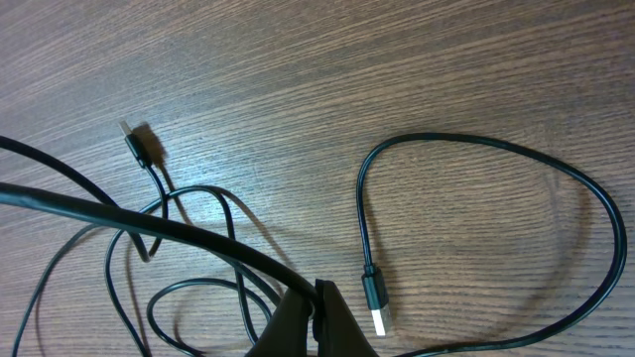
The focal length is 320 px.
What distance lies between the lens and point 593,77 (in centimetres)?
13.7

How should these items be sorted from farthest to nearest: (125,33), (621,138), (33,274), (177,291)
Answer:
(33,274) → (125,33) → (177,291) → (621,138)

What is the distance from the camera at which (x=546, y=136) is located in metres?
0.142

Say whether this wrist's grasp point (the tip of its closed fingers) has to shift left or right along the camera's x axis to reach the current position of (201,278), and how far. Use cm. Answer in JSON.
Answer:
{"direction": "left", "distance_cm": 7.0}

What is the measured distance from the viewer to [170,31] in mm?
214

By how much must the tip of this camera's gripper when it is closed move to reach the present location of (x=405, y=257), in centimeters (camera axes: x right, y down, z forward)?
(4.6, 0.5, 6.6)

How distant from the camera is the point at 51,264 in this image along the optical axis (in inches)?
9.70

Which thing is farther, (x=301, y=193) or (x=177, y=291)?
(x=177, y=291)

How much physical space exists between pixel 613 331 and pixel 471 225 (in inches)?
2.65

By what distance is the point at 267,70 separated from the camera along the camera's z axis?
189 mm

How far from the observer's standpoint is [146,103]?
219mm

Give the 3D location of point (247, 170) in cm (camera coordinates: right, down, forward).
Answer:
(-4.0, -0.5, 19.1)

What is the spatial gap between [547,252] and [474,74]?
8.7 centimetres

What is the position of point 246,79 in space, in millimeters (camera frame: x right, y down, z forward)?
(-41, -59, 193)

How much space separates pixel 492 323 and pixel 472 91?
0.109m

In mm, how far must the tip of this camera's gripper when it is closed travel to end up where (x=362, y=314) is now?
84

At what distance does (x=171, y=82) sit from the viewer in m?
0.212

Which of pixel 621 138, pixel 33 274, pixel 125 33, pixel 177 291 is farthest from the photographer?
pixel 33 274

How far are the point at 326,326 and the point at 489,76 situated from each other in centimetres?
14.0

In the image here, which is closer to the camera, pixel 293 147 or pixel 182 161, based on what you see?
pixel 293 147

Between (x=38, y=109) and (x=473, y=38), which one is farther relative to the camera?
(x=38, y=109)

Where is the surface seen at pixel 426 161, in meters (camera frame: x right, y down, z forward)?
(0.055, -0.008, 0.158)

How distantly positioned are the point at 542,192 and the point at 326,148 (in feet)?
0.337

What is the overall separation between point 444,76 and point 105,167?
23.0cm

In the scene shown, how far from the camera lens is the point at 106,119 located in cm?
23.1

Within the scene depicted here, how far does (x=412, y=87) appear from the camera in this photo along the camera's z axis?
0.529 feet

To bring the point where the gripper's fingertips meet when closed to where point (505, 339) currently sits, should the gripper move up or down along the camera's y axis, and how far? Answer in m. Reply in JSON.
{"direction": "down", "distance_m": 0.039}
